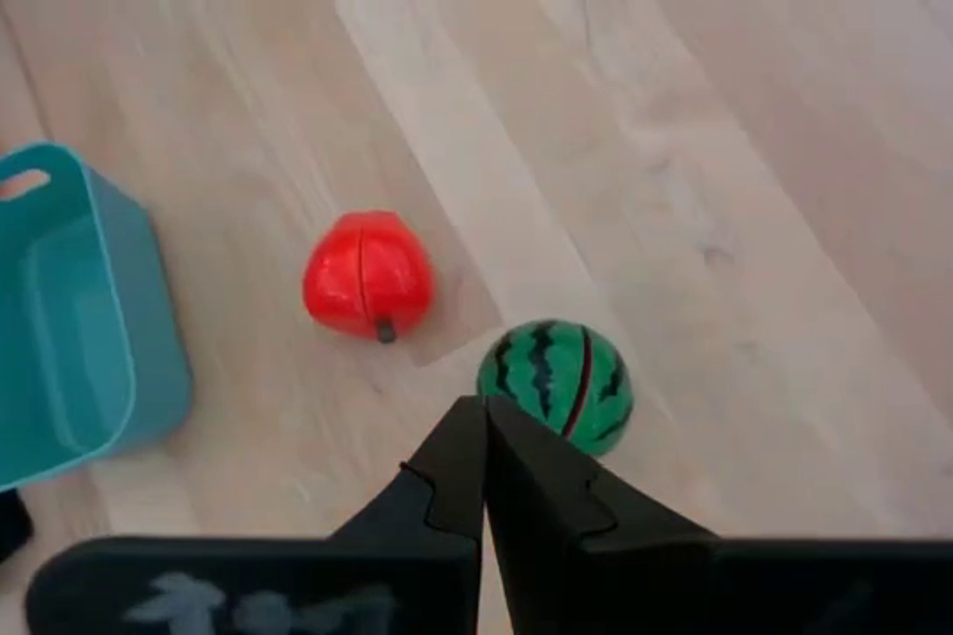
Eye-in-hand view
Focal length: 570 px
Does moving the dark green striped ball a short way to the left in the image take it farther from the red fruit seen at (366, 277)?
no
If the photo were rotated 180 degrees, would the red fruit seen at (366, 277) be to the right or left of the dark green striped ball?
right
